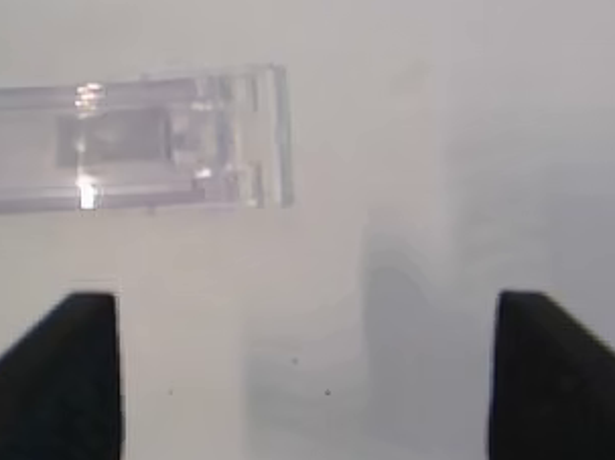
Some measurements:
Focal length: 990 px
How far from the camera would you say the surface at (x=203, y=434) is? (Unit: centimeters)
26.5 cm.
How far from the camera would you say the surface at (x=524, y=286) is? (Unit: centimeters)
26.4 cm.
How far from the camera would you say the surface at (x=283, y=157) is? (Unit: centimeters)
26.8 cm.
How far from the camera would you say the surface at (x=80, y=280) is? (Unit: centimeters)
26.8 cm.
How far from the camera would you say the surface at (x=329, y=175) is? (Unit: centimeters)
26.7 cm.
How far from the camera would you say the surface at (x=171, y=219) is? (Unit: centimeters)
26.8 cm.
